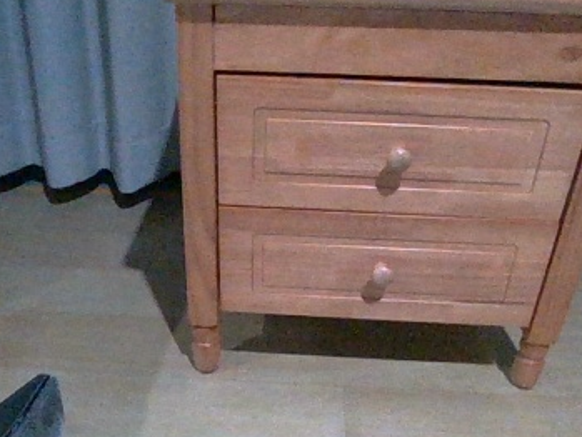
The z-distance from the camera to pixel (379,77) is 641 mm.
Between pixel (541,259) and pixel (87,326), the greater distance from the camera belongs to pixel (87,326).
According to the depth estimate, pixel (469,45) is 616 mm from the camera.
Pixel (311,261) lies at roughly 733 mm from the camera.
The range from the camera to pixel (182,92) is 641 mm.
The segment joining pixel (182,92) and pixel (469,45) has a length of 267 mm.
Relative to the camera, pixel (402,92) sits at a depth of 643 mm.
